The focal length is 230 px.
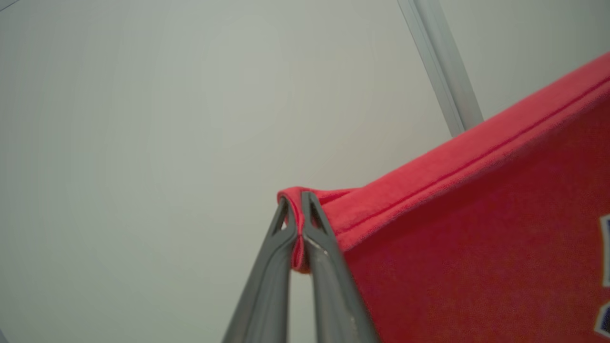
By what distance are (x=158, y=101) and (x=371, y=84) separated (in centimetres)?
37.0

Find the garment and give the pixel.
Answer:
(467, 229)

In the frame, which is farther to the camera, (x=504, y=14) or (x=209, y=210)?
(x=504, y=14)

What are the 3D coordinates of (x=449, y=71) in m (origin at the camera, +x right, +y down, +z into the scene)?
(0.272, -0.182, 0.434)

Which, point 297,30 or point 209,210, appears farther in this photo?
point 297,30

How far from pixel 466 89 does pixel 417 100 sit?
0.09m

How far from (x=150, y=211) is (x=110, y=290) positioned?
13.7 centimetres

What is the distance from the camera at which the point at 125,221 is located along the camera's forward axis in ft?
1.19

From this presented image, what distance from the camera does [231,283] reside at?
0.37m

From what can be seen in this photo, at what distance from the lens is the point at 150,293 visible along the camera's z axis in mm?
360

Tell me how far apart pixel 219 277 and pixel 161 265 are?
0.300 ft

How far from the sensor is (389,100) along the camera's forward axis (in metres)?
0.43

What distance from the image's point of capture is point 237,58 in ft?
1.32

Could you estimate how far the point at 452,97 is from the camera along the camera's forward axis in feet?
1.42

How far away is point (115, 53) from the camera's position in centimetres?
37.5

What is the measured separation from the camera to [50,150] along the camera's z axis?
0.36 metres

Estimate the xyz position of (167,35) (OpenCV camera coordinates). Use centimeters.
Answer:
(-23.1, -22.3, 38.6)
